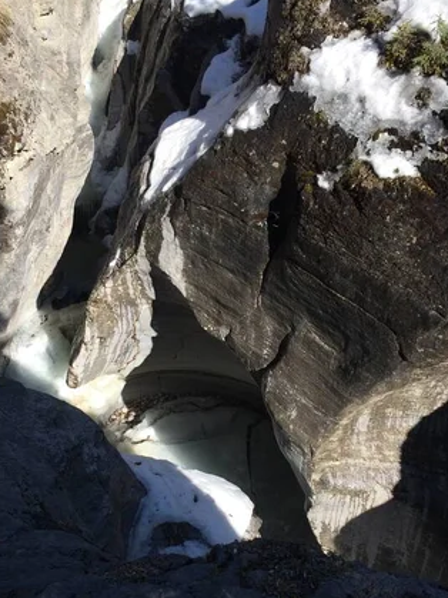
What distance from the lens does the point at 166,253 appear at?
7.01m

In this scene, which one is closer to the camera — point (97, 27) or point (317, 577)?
point (317, 577)

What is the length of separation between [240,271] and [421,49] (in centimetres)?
260

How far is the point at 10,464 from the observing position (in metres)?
5.47

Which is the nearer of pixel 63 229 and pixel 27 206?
pixel 27 206

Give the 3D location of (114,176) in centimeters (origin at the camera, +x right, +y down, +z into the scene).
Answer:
(-200, -222, 1155)

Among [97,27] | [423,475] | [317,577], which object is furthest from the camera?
[97,27]

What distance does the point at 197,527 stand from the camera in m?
7.05

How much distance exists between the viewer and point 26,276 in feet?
29.3

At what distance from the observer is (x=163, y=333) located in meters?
8.87

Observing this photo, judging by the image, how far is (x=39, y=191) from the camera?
8.44 meters

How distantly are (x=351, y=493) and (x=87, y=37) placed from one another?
9046 mm

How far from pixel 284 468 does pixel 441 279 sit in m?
5.19

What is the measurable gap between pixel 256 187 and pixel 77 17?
6413mm

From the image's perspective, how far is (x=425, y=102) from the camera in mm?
5406

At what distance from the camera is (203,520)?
7195mm

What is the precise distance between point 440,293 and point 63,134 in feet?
19.3

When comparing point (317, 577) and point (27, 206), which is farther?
point (27, 206)

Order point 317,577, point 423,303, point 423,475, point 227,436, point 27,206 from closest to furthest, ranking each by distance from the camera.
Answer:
point 317,577
point 423,303
point 423,475
point 27,206
point 227,436

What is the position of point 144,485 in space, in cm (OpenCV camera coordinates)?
(-96, 226, 740)

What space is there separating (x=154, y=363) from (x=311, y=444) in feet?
11.6

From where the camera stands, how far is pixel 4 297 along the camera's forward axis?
27.8ft

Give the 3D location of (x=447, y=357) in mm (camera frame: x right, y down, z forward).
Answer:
(1978, 525, 5599)
